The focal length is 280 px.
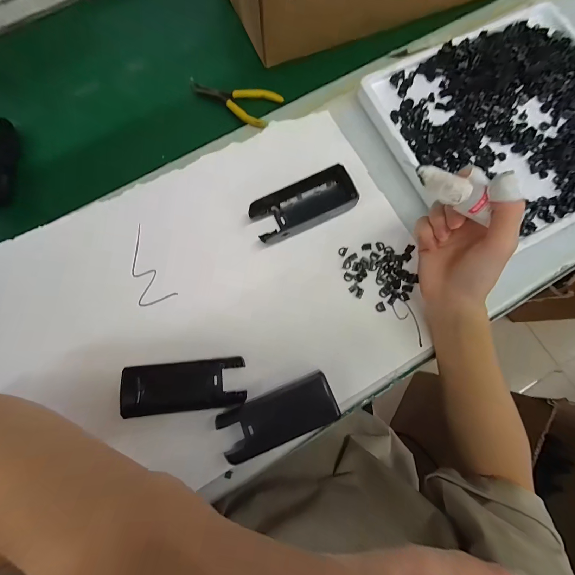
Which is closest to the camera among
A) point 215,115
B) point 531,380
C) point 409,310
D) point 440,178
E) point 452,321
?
point 440,178

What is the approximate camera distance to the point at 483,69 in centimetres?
31.8

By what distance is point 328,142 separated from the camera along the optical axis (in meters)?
0.33

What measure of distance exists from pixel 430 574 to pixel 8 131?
528 millimetres

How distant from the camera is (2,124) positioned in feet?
1.04

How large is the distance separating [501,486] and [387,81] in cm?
43.3

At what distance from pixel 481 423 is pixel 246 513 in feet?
0.79

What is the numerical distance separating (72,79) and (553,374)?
1433 millimetres

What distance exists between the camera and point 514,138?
1.009ft

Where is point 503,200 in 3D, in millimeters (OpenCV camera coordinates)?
(154, -62, 197)

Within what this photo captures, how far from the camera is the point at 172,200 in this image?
0.30 m

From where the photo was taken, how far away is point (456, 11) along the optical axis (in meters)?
0.37

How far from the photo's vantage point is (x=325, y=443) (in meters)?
0.39

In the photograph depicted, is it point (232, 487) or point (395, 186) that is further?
point (395, 186)

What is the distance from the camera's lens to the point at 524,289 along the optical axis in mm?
303

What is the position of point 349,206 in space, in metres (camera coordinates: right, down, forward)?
(0.065, -0.086, 0.289)

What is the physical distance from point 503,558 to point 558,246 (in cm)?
28.3

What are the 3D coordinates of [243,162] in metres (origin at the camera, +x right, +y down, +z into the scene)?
(-0.052, -0.146, 0.318)

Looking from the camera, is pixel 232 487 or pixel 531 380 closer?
pixel 232 487

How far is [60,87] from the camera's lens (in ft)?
1.13

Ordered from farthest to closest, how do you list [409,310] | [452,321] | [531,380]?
1. [531,380]
2. [409,310]
3. [452,321]

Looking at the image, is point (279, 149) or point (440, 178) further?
point (279, 149)

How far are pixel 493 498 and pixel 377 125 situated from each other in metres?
0.39
